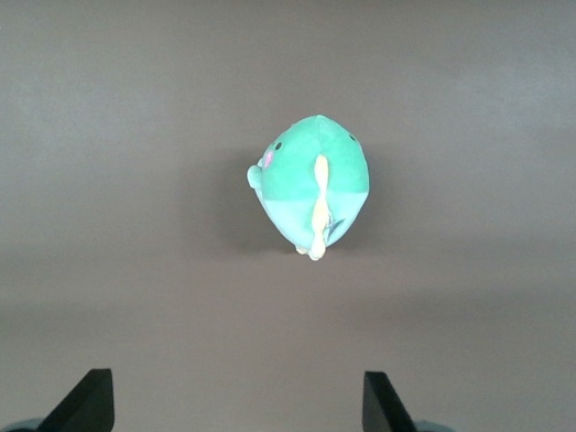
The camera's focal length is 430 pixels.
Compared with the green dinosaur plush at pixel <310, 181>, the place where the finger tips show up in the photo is lower.
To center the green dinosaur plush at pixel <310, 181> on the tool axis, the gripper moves 48 mm right and 74 mm up.
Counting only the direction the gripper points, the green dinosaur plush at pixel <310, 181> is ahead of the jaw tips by 221 mm.
